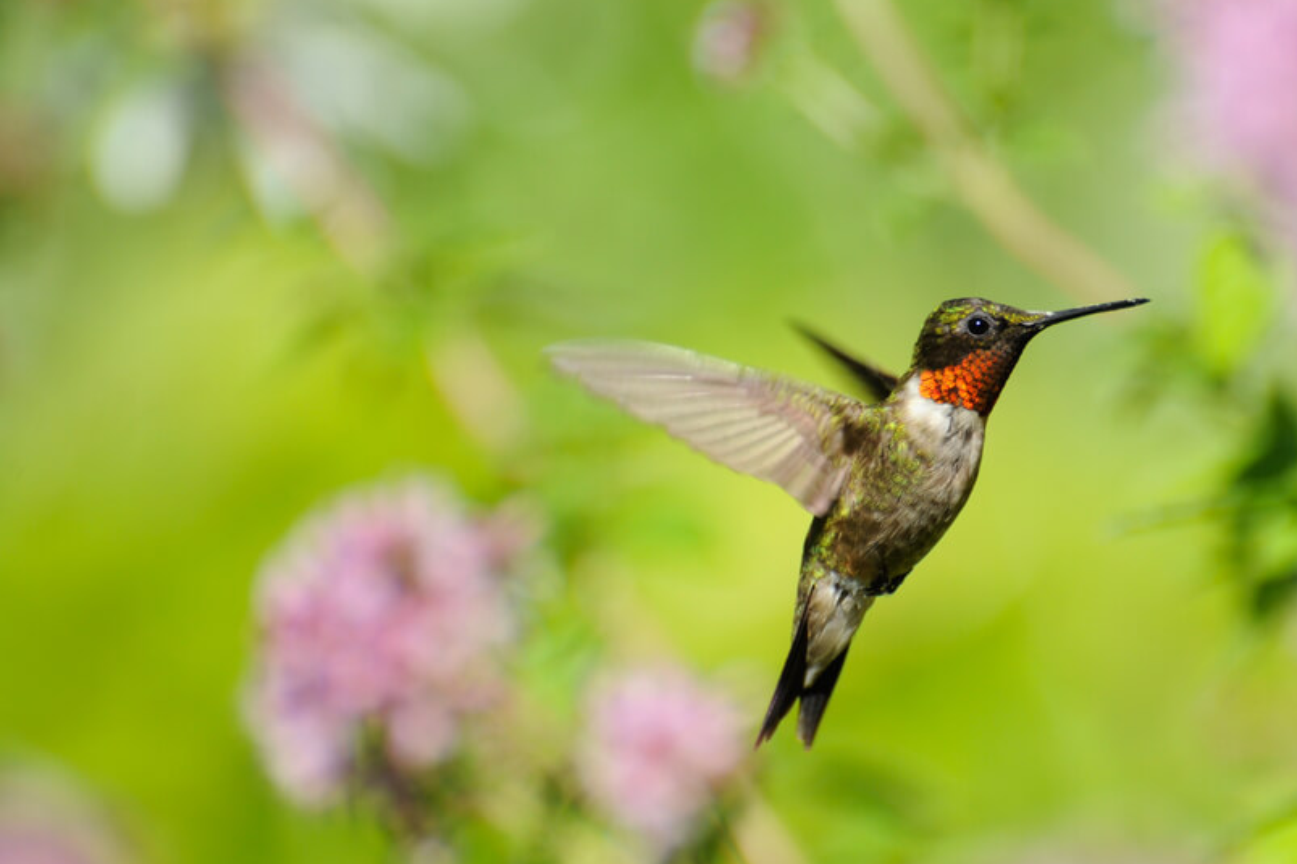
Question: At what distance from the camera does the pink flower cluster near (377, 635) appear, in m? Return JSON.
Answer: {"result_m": 0.44}

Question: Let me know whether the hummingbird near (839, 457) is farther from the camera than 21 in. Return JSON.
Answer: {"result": false}

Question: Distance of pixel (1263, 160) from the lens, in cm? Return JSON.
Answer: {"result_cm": 41}

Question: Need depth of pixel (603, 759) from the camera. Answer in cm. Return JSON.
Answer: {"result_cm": 43}

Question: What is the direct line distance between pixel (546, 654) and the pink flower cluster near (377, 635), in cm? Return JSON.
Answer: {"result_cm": 3}

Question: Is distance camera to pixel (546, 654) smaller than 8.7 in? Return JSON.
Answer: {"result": false}

